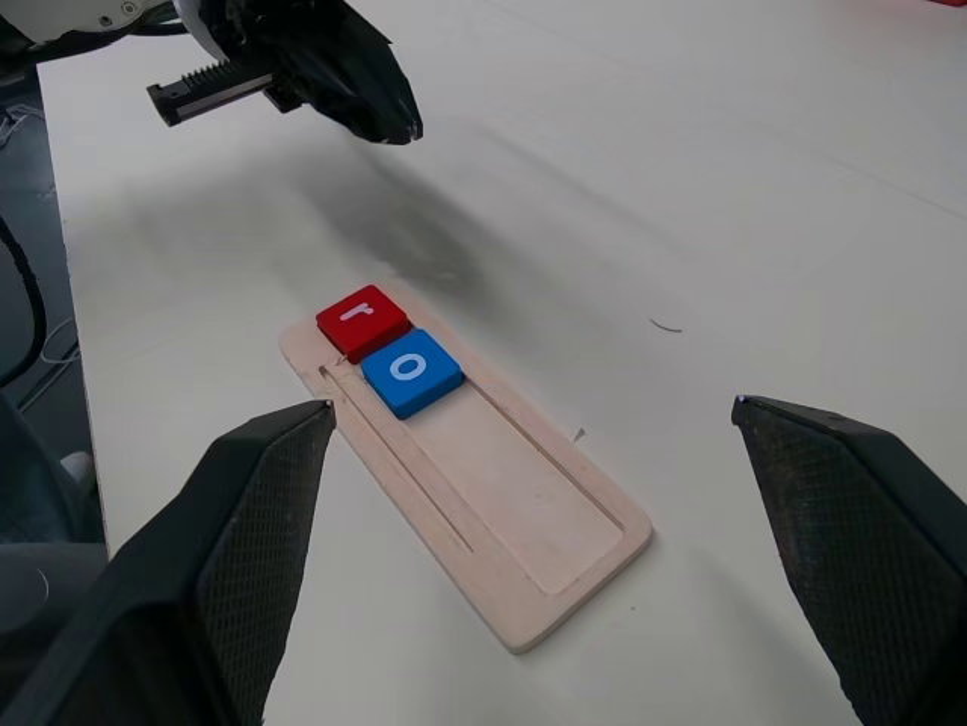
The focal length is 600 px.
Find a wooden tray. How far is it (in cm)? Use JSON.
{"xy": [525, 522], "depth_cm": 19.7}
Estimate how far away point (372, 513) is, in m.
0.208
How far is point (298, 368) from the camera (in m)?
0.253
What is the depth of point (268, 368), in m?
0.258
